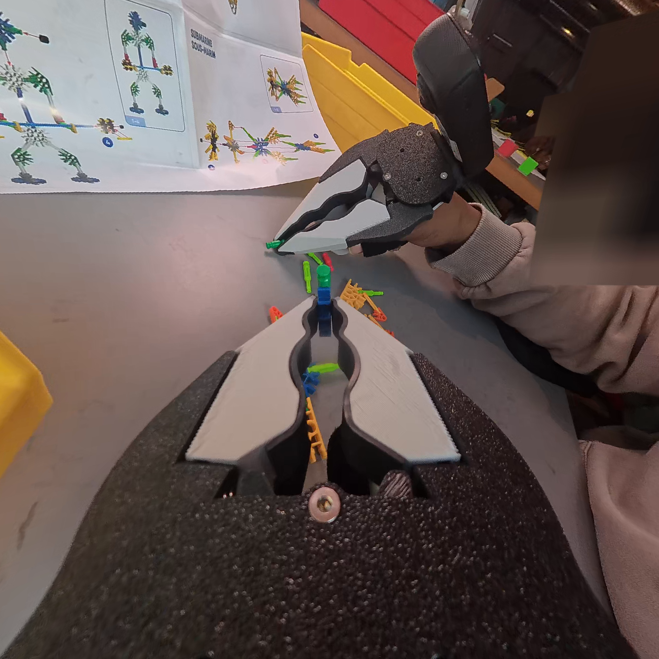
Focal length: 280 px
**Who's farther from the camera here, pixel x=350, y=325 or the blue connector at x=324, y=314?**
The blue connector at x=324, y=314.

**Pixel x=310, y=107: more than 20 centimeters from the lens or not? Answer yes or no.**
Yes.

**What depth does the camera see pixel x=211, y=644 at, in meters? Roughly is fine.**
0.04 meters.

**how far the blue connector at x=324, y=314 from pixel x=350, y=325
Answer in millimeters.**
30 millimeters.

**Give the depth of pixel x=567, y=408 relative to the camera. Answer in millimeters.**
340 millimeters.

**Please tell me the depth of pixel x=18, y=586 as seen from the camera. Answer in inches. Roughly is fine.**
4 inches.

